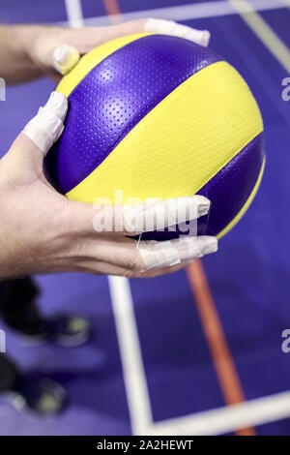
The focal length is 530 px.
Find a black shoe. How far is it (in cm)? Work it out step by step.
Pixel: (63, 331)
Opposite edges: (25, 335), (90, 327)
Size in pixels = √((90 - 25)² + (335 - 327)²) = 65 px
True size ≈ 23.0 cm
Depth = focal length × true size / size in pixels = 530 × 23.0 / 65 = 187.5 cm
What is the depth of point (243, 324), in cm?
190.5
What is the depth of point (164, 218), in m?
1.14
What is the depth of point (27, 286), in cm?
167.6
